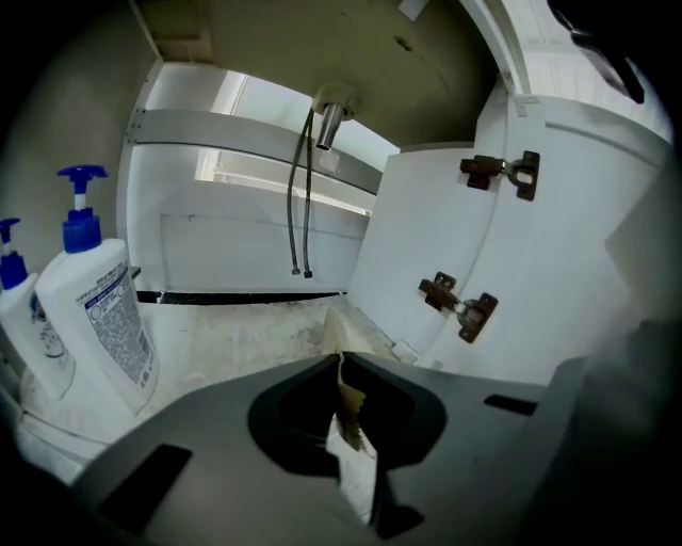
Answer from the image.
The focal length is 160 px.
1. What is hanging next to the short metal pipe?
Two thin hoses
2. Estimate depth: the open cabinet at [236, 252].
Approx. 412 mm.
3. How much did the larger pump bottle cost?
I can't tell its price from the photo.
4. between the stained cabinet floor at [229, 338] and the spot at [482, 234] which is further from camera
The stained cabinet floor at [229, 338].
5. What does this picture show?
It shows the inside of an open white cabinet with hanging hoses, a short metal pipe and two white pump bottles, with part of a gripper in the foreground.
